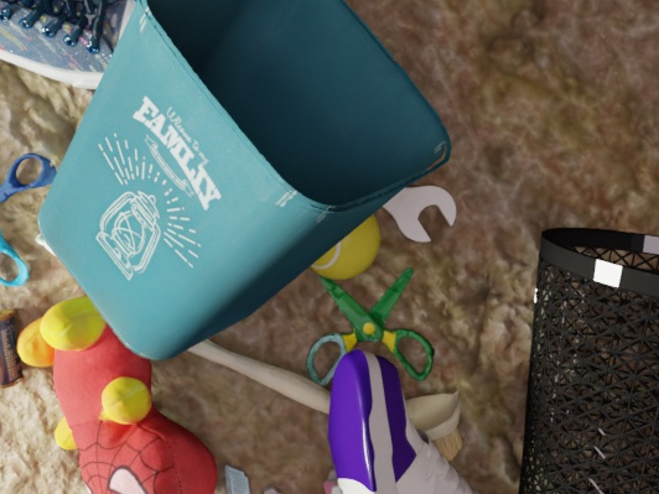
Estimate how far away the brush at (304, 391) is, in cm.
92.1
